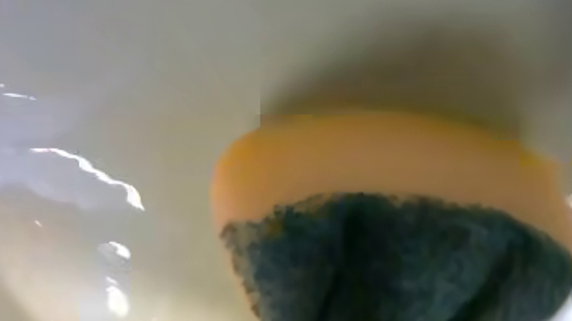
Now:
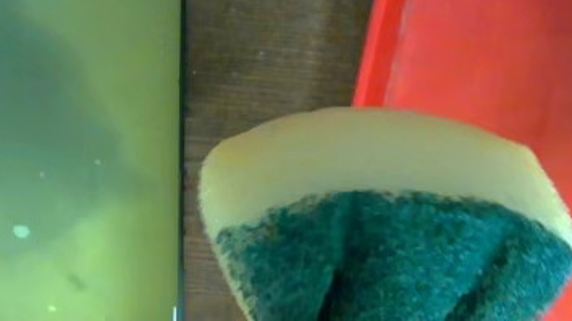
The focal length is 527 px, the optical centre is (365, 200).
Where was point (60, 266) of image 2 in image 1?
out of view
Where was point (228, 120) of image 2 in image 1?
out of view
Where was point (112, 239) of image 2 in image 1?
out of view
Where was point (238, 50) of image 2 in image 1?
out of view
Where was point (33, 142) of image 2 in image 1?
out of view
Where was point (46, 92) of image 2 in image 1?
out of view
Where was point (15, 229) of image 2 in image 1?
out of view
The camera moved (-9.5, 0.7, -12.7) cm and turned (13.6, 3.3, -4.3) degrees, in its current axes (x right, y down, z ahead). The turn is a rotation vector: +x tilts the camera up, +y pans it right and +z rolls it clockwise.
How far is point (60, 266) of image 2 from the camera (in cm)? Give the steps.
Match in image 1: out of view, so can't triangulate
Depth by eye ≈ 19.7 cm
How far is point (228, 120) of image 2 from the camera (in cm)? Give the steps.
Match in image 1: out of view, so can't triangulate
Depth by eye ≈ 19.9 cm
